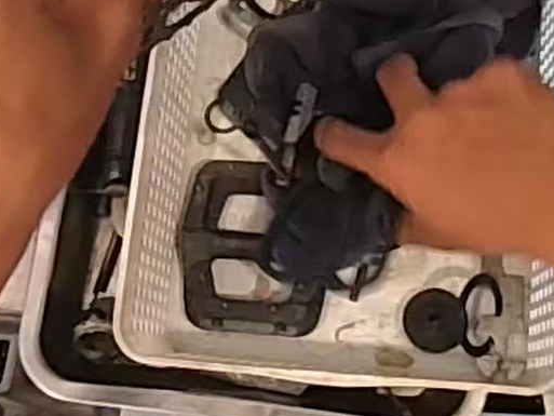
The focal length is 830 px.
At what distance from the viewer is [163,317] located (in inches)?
20.48

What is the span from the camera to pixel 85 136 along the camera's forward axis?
0.761 ft

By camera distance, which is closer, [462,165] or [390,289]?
[462,165]

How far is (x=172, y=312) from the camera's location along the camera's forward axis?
0.53 m

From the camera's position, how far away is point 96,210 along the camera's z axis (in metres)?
0.57

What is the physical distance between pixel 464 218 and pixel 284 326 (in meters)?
0.15

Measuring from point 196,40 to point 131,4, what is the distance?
1.120ft

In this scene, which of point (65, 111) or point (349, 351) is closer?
point (65, 111)

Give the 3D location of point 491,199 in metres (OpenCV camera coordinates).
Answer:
(0.104, -0.004, 0.402)

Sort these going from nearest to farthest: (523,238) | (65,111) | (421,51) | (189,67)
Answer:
(65,111)
(523,238)
(421,51)
(189,67)

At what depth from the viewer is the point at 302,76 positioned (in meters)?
0.53

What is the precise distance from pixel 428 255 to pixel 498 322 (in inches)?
2.33

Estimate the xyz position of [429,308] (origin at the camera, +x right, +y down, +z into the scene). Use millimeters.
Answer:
(93, 61, 505)

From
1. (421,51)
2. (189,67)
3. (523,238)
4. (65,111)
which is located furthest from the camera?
(189,67)

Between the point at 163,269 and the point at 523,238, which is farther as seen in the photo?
the point at 163,269

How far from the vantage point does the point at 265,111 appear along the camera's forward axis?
53.9 centimetres

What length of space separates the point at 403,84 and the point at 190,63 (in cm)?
16.1

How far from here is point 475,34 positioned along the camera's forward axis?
47.9 cm

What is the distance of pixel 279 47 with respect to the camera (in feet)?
1.73

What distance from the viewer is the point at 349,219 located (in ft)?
1.60

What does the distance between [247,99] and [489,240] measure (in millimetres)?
202

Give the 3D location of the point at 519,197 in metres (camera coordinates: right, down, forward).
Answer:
(0.115, -0.005, 0.395)

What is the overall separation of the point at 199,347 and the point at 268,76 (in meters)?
0.18
